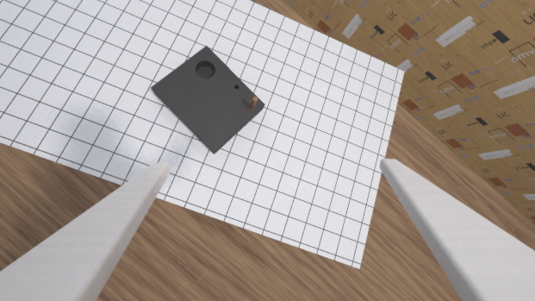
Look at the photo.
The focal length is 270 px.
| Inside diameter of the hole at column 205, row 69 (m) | 0.028 m |
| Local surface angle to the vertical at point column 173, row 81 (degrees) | 90° |
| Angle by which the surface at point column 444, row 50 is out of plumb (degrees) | 0° |
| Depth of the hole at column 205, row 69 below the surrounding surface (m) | 0.018 m |
